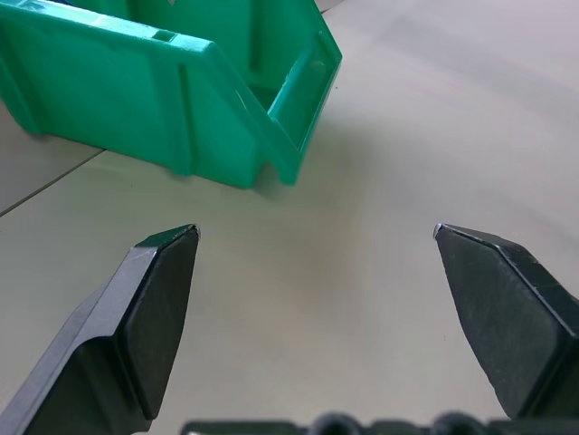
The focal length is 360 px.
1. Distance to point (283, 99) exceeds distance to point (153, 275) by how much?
I'd say 5.0 inches.
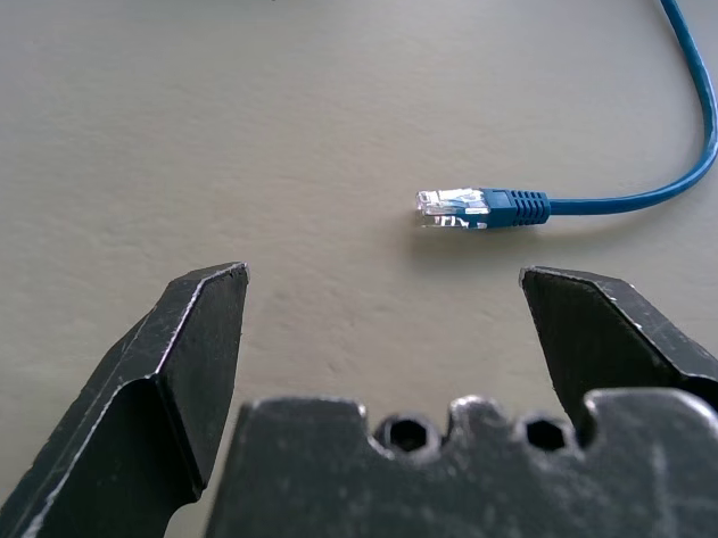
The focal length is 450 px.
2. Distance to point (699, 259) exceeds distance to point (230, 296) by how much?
I'd say 2.7 inches.
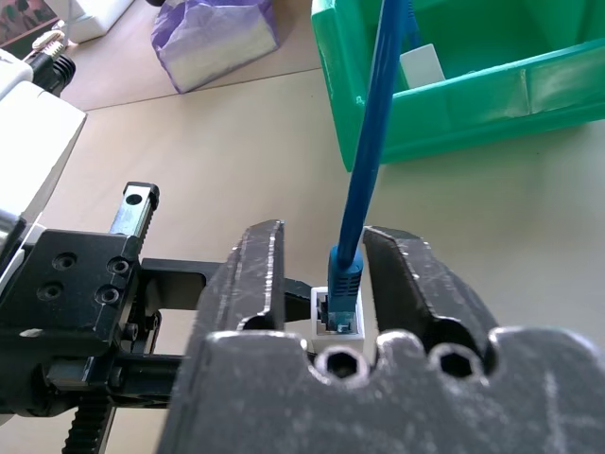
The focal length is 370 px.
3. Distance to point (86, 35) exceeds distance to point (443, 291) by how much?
I'd say 18.0 inches.
